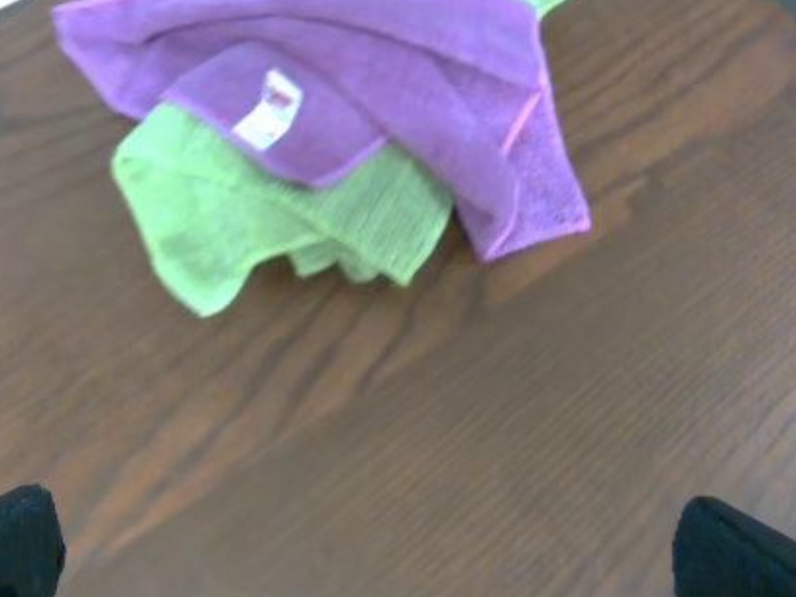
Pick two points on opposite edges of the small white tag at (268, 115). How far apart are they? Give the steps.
True span ≈ 3.8 cm
Endpoints: (251, 143), (291, 80)
Apparent span = sqrt((291 - 251)^2 + (143 - 80)^2) = 75 px
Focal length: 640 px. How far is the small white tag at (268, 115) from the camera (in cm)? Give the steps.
Distance = focal length * true span / apparent span = 640 * 3.8 / 75 = 32.4 cm
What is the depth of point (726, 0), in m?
0.394
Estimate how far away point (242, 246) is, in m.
0.306
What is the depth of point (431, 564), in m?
0.288
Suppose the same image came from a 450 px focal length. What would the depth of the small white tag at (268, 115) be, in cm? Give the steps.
Distance = focal length * true span / apparent span = 450 * 3.8 / 75 = 22.8 cm
